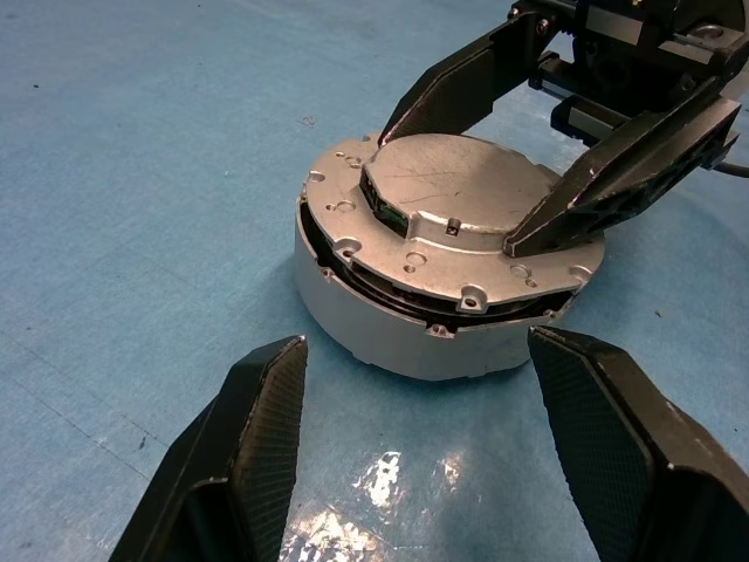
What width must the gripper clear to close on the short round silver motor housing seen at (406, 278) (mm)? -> It's about 85 mm across.
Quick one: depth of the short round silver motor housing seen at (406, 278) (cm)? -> Roughly 11.2 cm.
